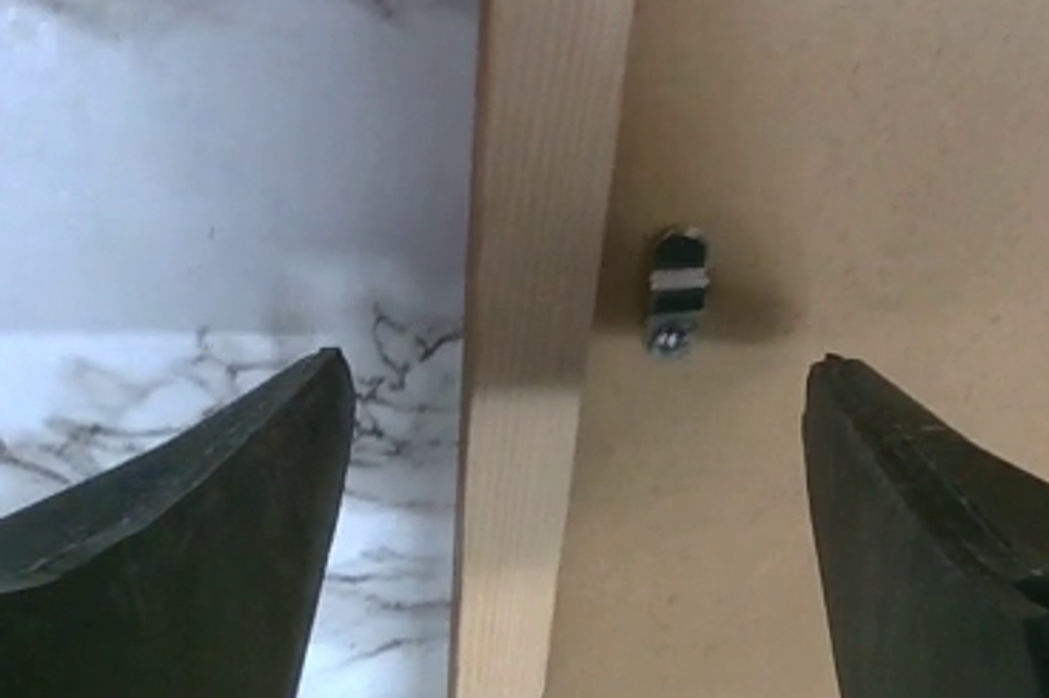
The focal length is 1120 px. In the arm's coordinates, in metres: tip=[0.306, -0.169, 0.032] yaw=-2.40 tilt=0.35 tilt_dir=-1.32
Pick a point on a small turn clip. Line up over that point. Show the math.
Small turn clip: pixel (679, 292)
Spot straight below the gripper: (584, 387)
Offset right in the picture ≈ 0.016 m
Offset up in the picture ≈ 0.006 m
Picture right, in the arm's axes = (cos(yaw), sin(yaw)) = (cos(-2.40), sin(-2.40)) = (-0.737, -0.675)
Picture up, in the arm's axes = (-sin(yaw), cos(yaw)) = (0.675, -0.737)
Move = offset right * picture right + offset up * picture up = 0.016 * (-0.737, -0.675) + 0.006 * (0.675, -0.737) = (-0.008, -0.015) m
Goal = tip + move = (0.306, -0.169) + (-0.008, -0.015) = (0.298, -0.184) m
Length of the move = sqrt((-0.008)^2 + (-0.015)^2) = 0.017 m
Lined up before the move (within 0.02 m)? 0.017 < 0.02, so yes
